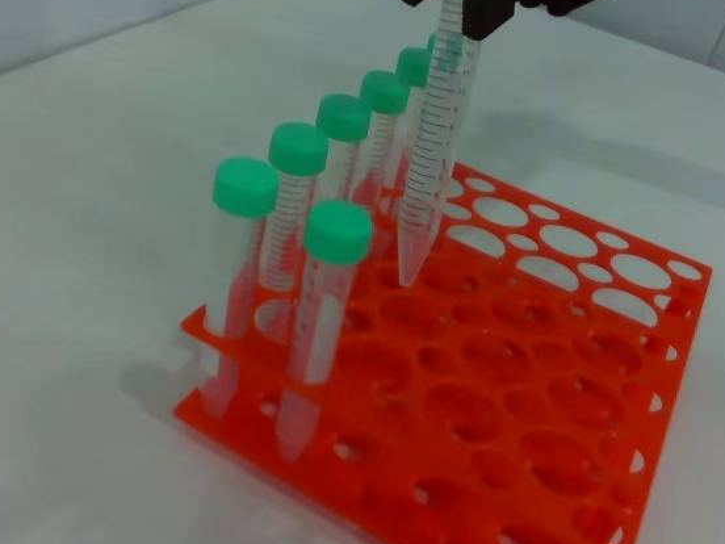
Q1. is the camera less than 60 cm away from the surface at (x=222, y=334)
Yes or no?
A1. Yes.

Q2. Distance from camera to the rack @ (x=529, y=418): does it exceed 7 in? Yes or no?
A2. Yes.

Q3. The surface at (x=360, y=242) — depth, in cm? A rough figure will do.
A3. Roughly 24 cm from the viewpoint.

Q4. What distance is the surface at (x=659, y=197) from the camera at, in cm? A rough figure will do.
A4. 57 cm, roughly.

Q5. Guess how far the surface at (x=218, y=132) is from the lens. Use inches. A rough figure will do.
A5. The surface at (x=218, y=132) sits about 20 in away.

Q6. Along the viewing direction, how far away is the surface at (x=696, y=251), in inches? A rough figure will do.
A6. Approximately 20 in.

